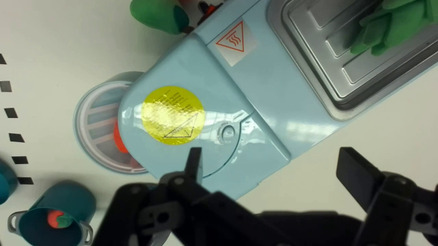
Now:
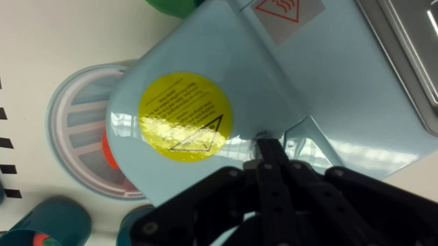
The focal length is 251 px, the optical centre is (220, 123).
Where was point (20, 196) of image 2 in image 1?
[31, 182]
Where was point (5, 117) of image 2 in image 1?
[16, 116]
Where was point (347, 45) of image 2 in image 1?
[276, 65]
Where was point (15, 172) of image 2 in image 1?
[26, 162]
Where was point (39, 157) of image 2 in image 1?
[48, 148]
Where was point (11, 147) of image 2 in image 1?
[22, 141]
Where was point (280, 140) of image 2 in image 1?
[237, 127]
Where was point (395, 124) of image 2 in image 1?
[311, 113]
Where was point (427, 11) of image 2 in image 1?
[326, 40]
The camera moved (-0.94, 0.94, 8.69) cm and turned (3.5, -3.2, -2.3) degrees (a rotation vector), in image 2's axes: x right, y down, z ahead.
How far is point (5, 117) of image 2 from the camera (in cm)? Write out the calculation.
Match in image 1: (16, 116)
Lens distortion: small
Corrected for the turn = (16, 116) rotated by (-3.5, 3.2, 2.3) degrees = (39, 124)
Parallax in x = 39 − 5 = 34 px
Pixels from centre = 39 − 220 = -181 px
Depth = (focal length × move right − pixels from centre × move ahead) / parallax = (251 × (-0.94) − (-181) × 8.69) / 34 = (-235.94 − (-1572.89)) / 34 = 1336.95 / 34 = 39.3 cm
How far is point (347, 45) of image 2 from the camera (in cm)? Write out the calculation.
Match in image 1: (276, 65)
Lens distortion: small
Corrected for the turn = (276, 65) rotated by (-3.5, 3.2, 2.3) degrees = (292, 83)
Parallax in x = 292 − 347 = -55 px
Pixels from centre = 292 − 220 = 72 px
Depth = (focal length × move right − pixels from centre × move ahead) / parallax = (251 × (-0.94) − 72 × 8.69) / (-55) = (-235.94 − 625.68) / (-55) = -861.62 / (-55) = 15.7 cm
